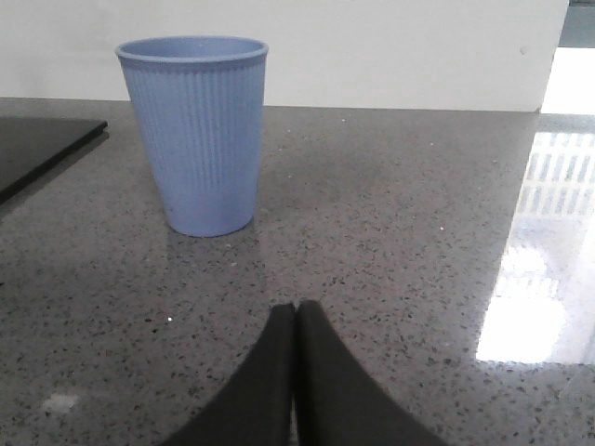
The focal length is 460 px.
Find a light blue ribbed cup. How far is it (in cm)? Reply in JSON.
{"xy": [195, 129], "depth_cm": 23.6}
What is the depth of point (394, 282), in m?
0.25
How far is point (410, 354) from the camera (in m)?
0.20
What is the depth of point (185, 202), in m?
0.27
